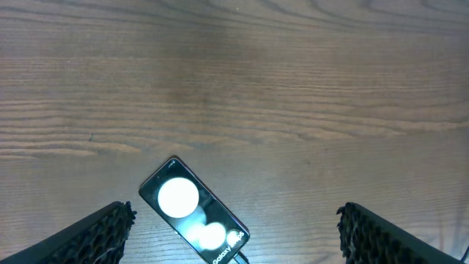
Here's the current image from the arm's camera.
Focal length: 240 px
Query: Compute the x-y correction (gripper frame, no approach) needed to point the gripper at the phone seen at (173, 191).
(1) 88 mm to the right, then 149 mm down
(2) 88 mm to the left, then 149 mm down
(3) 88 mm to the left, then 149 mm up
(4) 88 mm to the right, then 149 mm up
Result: 2
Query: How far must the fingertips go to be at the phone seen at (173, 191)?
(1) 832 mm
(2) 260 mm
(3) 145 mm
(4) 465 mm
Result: 2
